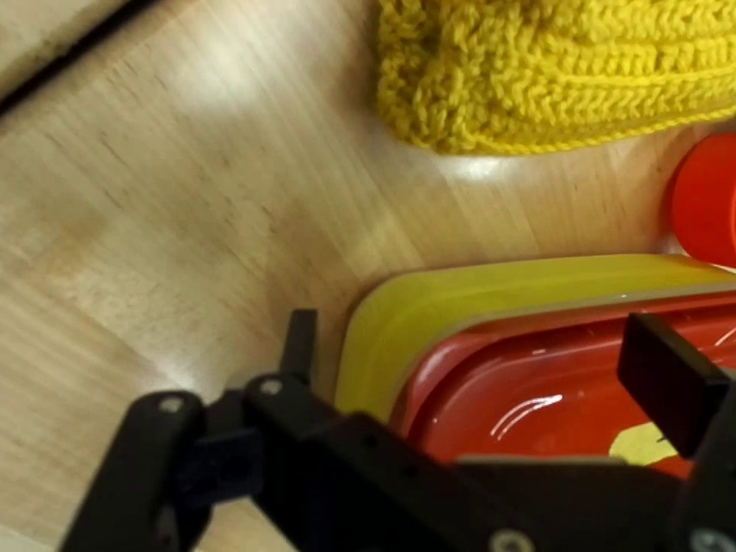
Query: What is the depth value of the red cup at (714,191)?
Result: 26.9 centimeters
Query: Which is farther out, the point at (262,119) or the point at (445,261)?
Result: the point at (445,261)
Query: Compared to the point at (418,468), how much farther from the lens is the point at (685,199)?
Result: 19.8 centimeters
